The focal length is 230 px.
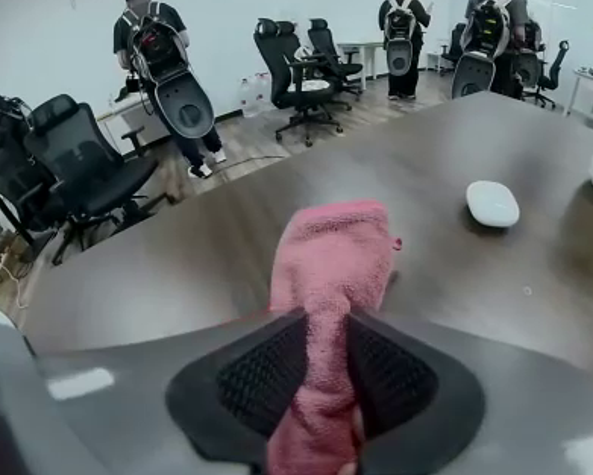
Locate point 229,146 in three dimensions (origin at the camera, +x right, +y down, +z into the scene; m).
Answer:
(-0.705, -0.911, 2.206)

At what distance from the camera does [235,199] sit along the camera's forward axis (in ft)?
1.007

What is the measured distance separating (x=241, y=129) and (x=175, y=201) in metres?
1.301

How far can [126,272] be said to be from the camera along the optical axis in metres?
0.251

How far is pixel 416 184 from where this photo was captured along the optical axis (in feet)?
0.863

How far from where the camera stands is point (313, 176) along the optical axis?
1.024ft

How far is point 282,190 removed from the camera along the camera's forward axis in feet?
0.994

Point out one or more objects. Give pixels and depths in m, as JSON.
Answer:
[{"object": "pink cloth", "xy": [325, 279], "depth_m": 0.116}]

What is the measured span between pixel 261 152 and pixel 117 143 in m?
1.891

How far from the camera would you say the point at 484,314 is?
0.146 meters

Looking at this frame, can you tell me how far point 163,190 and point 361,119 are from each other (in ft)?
6.941

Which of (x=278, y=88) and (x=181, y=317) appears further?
(x=278, y=88)

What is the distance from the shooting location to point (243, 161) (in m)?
1.935

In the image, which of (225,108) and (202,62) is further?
(225,108)

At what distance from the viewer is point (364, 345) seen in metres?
0.096

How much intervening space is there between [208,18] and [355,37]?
2.167 meters

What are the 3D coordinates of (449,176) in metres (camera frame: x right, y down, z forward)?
(0.206, -0.077, 0.258)

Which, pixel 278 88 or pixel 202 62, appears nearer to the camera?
pixel 278 88
